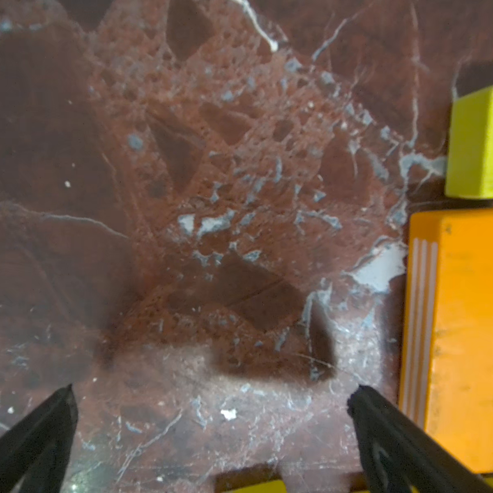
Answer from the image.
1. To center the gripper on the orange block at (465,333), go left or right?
right
